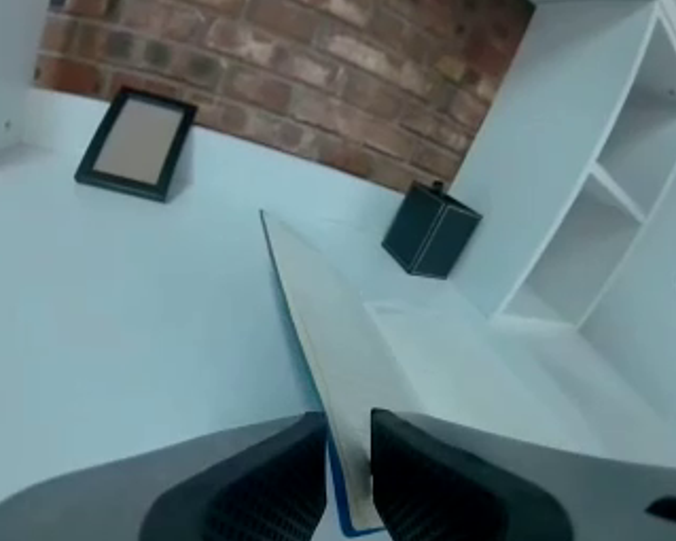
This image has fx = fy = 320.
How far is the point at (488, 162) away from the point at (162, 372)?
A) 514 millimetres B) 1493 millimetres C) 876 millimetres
A
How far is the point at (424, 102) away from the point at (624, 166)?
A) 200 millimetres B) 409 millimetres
B
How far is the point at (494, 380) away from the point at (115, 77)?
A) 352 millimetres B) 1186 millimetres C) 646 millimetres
C
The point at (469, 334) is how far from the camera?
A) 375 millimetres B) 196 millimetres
A
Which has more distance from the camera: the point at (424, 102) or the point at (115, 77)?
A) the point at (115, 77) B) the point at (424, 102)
B
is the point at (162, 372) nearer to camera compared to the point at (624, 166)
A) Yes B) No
A
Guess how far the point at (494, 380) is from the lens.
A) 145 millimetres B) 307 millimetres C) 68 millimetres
B
